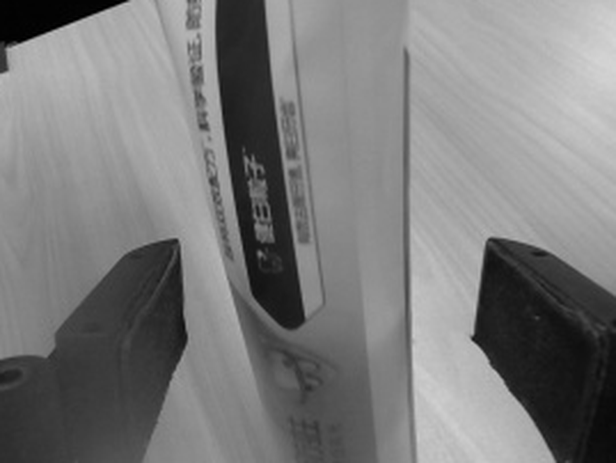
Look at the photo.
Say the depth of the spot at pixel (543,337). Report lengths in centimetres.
8.3 cm.
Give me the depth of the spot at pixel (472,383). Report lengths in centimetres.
21.1 cm.
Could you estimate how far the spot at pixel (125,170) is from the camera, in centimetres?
31.4 cm.
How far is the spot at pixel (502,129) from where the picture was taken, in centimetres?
29.5 cm.
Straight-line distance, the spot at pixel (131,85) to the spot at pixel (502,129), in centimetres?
25.9 cm.
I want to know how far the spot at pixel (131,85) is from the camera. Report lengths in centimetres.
36.6 cm.
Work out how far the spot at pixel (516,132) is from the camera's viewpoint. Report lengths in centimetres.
29.3 cm.
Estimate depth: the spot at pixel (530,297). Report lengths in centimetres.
8.6 cm.
